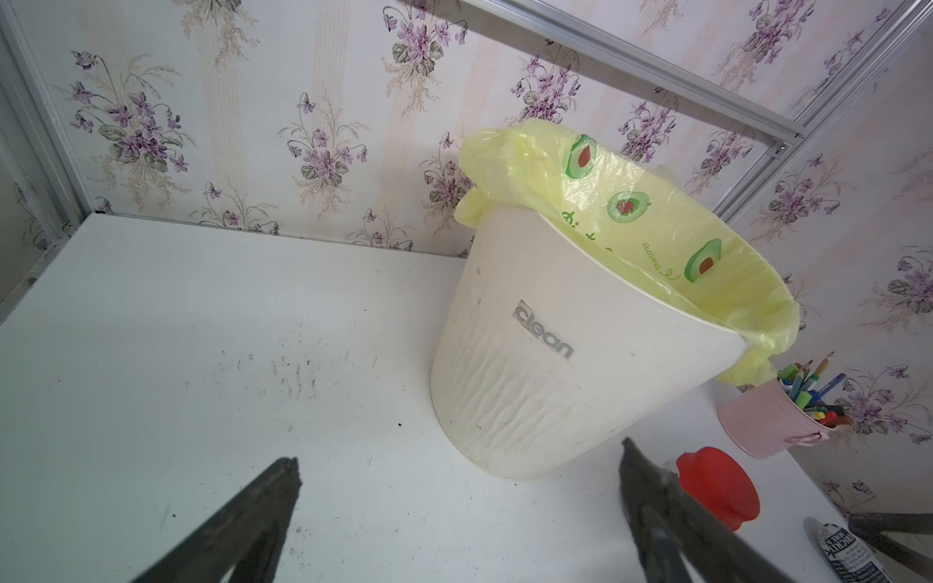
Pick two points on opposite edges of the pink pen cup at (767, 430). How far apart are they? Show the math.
True span ≈ 11.2 cm
Opposite edges: (748, 453), (792, 402)
Span in pixels = √((792 − 748)² + (453 − 402)²) = 67 px
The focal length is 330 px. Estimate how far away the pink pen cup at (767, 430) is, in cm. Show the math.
Depth = focal length × true span ÷ span in pixels = 330 × 11.2 ÷ 67 = 55.2 cm
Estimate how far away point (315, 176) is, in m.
0.509
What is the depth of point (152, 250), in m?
0.442
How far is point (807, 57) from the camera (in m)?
0.581
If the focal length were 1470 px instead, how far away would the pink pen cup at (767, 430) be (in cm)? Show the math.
Depth = focal length × true span ÷ span in pixels = 1470 × 11.2 ÷ 67 = 245.7 cm
